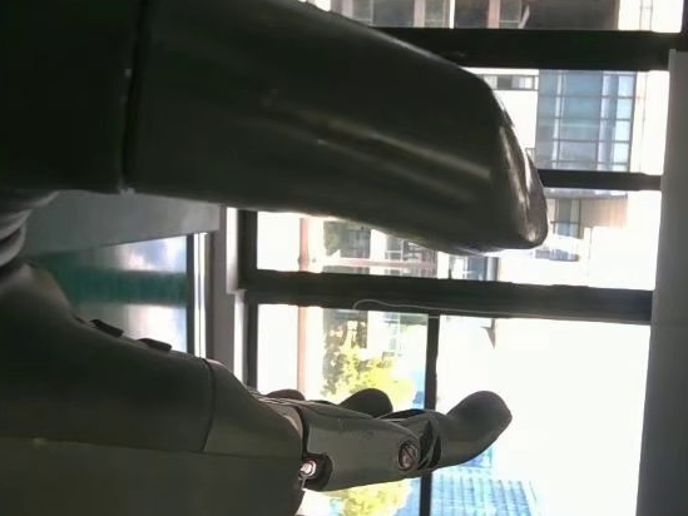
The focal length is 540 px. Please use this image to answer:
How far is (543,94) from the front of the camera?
165.8cm

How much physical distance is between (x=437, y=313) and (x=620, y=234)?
0.628 metres

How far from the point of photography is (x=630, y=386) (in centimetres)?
170.4

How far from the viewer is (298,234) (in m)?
1.910

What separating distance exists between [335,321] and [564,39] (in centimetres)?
117.6

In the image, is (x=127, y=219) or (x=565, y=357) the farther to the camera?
(x=565, y=357)

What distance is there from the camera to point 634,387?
1.702 metres

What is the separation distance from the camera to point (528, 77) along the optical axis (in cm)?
166.1

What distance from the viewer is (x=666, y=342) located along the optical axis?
1.459 meters

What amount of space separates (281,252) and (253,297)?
0.186m

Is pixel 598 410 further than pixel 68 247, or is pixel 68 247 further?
pixel 598 410

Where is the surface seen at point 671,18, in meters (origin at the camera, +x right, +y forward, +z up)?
(0.959, 1.505, 0.703)

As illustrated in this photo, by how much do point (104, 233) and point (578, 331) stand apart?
157.5 centimetres

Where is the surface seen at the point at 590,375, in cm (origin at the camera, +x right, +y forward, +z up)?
(82.0, 173.3, -38.9)

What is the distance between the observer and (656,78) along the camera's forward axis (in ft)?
5.073

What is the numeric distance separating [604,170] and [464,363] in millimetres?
780

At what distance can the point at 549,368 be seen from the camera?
5.793ft

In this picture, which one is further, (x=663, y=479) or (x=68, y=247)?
(x=663, y=479)

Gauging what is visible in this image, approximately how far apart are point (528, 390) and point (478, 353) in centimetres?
21.0

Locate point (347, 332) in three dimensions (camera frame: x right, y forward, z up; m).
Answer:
(0.018, 1.920, -0.264)

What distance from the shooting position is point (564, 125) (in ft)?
5.412
